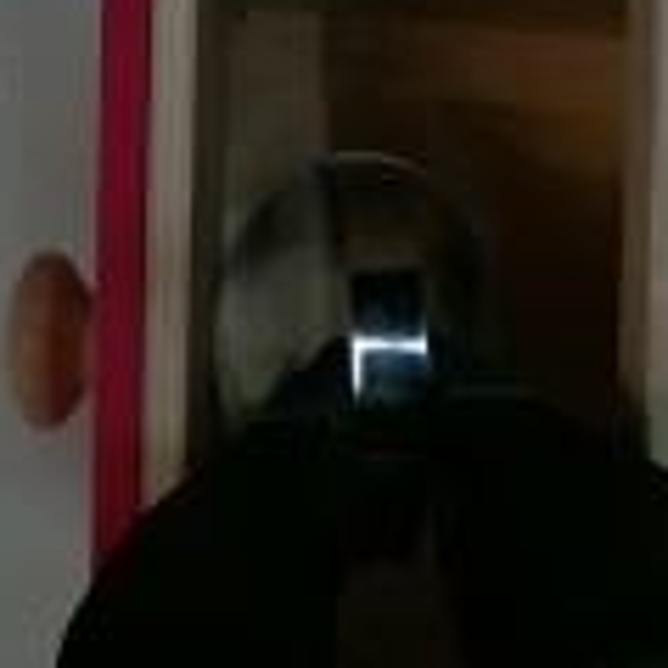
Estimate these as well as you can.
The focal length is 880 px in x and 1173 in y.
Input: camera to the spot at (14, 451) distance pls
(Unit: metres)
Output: Maybe 0.203 metres.
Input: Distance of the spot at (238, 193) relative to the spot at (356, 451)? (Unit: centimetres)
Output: Somewhere around 7.9 centimetres.
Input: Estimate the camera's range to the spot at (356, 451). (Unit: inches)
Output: Around 4.9 inches.
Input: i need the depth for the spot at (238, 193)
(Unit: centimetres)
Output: I'd say 19.0 centimetres.
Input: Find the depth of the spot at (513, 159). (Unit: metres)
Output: About 0.196 metres.
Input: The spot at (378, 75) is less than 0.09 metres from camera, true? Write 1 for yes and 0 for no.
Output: 0
